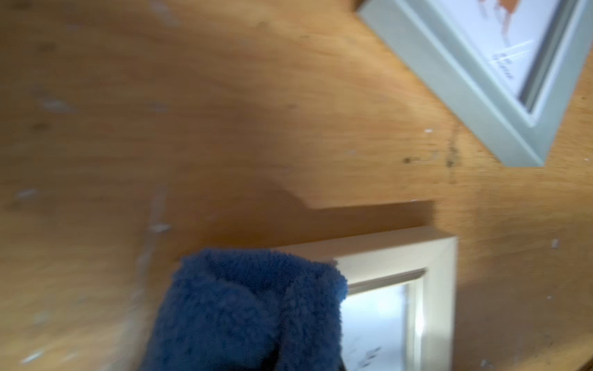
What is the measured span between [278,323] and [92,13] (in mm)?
117

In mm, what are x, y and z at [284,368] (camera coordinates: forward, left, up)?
(60, 3, -44)

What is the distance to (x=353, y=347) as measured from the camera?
13.0cm

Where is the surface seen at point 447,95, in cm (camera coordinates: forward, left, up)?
(13.3, -8.6, 4.8)

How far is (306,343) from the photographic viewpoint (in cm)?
6.3

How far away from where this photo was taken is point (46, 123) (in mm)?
80

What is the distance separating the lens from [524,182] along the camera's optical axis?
0.177 m

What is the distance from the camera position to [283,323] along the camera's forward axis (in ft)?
0.222

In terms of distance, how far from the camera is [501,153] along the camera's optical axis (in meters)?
0.154

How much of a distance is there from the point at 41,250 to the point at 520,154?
0.244m

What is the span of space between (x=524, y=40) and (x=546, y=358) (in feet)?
0.833

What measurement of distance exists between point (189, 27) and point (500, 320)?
269 mm

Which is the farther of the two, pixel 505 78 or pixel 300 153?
pixel 505 78

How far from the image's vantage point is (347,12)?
0.379 ft

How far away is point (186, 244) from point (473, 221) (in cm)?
17.9

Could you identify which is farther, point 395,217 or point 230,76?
point 395,217

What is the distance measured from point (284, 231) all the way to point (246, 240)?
0.019 metres

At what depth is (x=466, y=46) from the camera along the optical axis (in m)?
0.120

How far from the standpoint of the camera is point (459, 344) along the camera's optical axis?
0.543 ft

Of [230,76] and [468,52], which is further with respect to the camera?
[468,52]

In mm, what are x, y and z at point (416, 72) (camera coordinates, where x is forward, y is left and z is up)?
(130, -66, 58)
